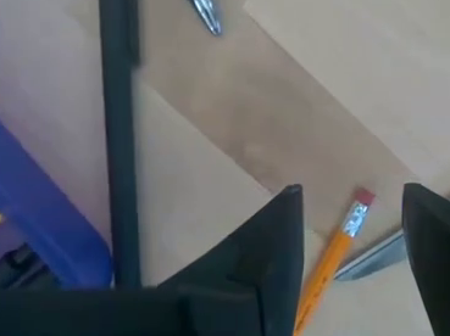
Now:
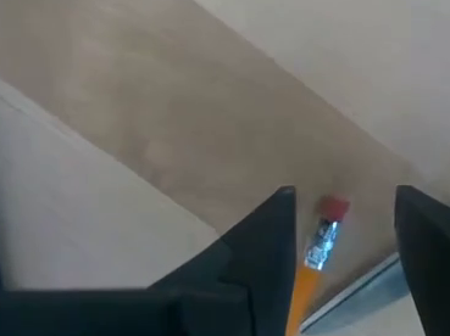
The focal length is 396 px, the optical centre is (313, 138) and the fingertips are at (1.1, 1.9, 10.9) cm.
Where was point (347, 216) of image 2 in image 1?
[373, 202]
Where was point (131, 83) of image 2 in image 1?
[240, 103]
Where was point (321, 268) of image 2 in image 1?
[353, 236]
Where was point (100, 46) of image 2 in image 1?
[224, 78]
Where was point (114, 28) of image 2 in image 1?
[235, 67]
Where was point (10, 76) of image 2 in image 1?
[163, 90]
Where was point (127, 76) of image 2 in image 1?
[238, 98]
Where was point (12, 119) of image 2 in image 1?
[159, 119]
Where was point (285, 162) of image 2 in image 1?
[332, 163]
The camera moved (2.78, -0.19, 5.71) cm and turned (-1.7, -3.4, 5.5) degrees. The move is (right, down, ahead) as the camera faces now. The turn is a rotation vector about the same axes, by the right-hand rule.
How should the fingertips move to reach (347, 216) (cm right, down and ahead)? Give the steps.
Same point in image 1: (373, 202)
Lens distortion: small
Without the rotation = (373, 202) rotated by (1.7, 3.4, -5.5) degrees = (402, 183)
Parallax in x = 402 − 347 = 55 px
Pixels from centre = 402 − 313 = 89 px
Depth = (focal length × move right − pixels from centre × move ahead) ÷ parallax = (396 × 2.78 − 89 × 5.71) ÷ 55 = (1100.88 − 508.19) ÷ 55 = 592.69 ÷ 55 = 10.8 cm
Right of the camera = (x − centre x) × depth ÷ focal length = (347 − 313) × 10.8 ÷ 396 = 0.9 cm
Down from the camera = (y − centre y) × depth ÷ focal length = (216 − 138) × 10.8 ÷ 396 = 2.1 cm
Offset = (right, down, depth) − fingertips = (0.9, 2.1, 10.8) − (1.1, 1.9, 10.9) = (-0.2, 0.2, -0.1) cm
Would closing now pinch that exact spot? yes
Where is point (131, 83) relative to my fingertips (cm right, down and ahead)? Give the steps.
Same point in image 1: (240, 103)
Lens distortion: small
Without the rotation = (240, 103) rotated by (1.7, 3.4, -5.5) degrees = (260, 98)
Parallax in x = 260 − 131 = 129 px
Pixels from centre = 260 − 313 = -53 px
Depth = (focal length × move right − pixels from centre × move ahead) ÷ parallax = (396 × 2.78 − (-53) × 5.71) ÷ 129 = (1100.88 − (-302.63)) ÷ 129 = 1403.51 ÷ 129 = 10.9 cm
Right of the camera = (x − centre x) × depth ÷ focal length = (131 − 313) × 10.9 ÷ 396 = -5.0 cm
Down from the camera = (y − centre y) × depth ÷ focal length = (83 − 138) × 10.9 ÷ 396 = -1.5 cm
Offset = (right, down, depth) − fingertips = (-5.0, -1.5, 10.9) − (1.1, 1.9, 10.9) = (-6.1, -3.4, 0.0) cm
Would closing now pinch that exact spot? no
